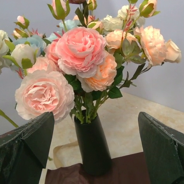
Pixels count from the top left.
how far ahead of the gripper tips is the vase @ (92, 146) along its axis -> 114 millimetres
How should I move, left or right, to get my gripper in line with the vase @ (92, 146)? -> Left
